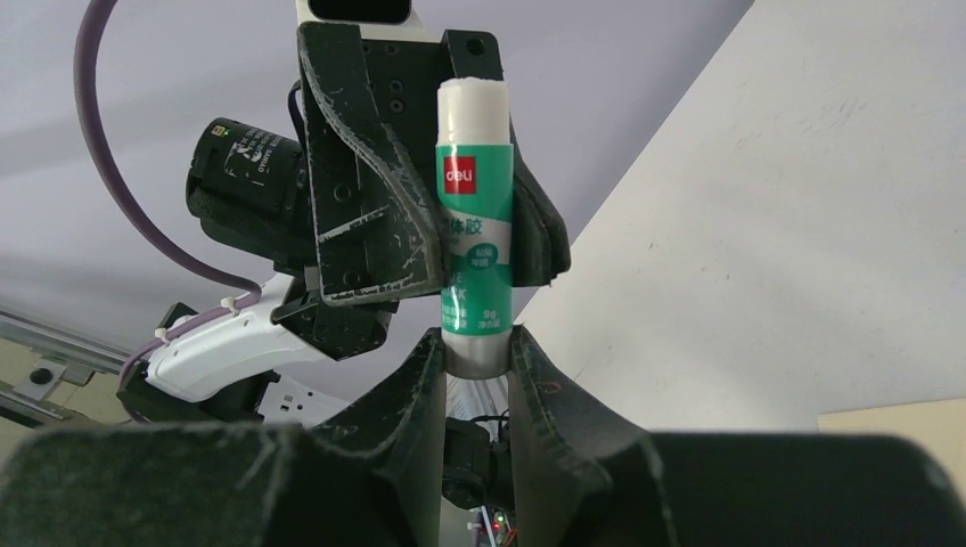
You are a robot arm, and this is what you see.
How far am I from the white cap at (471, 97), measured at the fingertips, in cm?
6.9 centimeters.

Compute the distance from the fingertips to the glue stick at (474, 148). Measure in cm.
5.9 centimeters.

